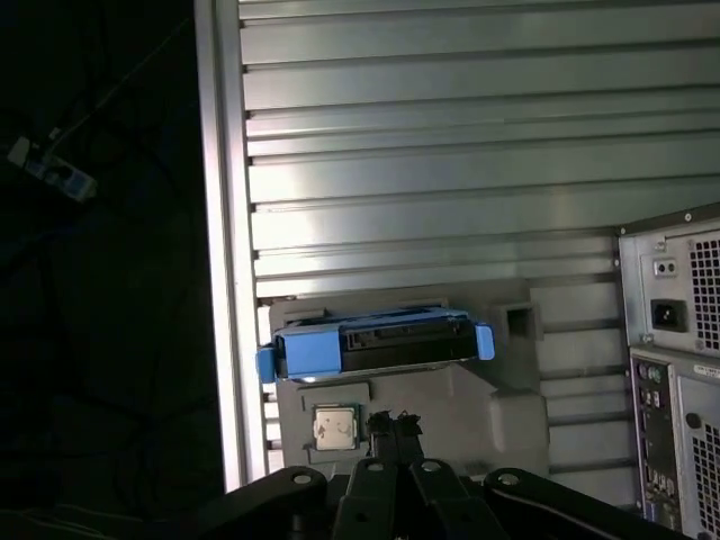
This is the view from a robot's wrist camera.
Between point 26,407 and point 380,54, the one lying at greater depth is point 26,407.
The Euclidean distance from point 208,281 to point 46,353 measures 448 millimeters.
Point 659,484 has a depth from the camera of 339 millimeters.
